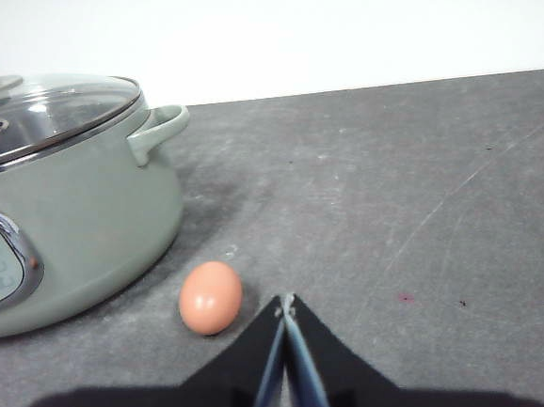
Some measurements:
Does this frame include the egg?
yes
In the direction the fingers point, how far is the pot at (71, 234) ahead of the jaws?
6.1 in
